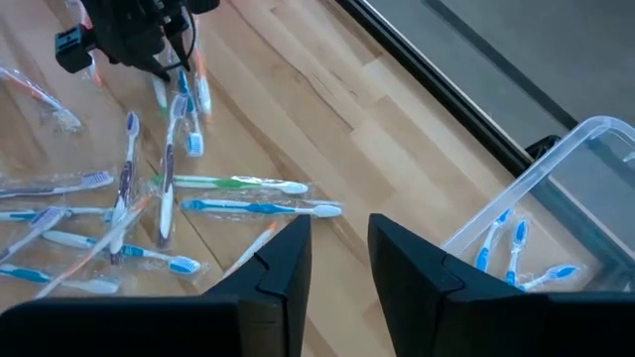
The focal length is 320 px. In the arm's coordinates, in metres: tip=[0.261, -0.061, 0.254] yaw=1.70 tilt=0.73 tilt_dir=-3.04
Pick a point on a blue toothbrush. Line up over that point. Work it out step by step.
Blue toothbrush: at (494, 226)
Where the gripper would land: (319, 279)
Gap right in the image: about 0.212 m
Gap up in the image: about 0.062 m
Image right, in the arm's axes = (cos(yaw), sin(yaw)) = (cos(1.70), sin(1.70)) = (-0.129, 0.992)
Image up, in the arm's axes = (-sin(yaw), cos(yaw)) = (-0.992, -0.129)
Move = gap right * image right + gap up * image up = 0.212 * (-0.129, 0.992) + 0.062 * (-0.992, -0.129) = (-0.089, 0.202) m
Goal = tip + move = (0.261, -0.061) + (-0.089, 0.202) = (0.172, 0.141) m
Length of the move = sqrt((-0.089)^2 + 0.202^2) = 0.221 m
Lined up to begin with (within 0.02 m)? 0.221 >= 0.02, so no
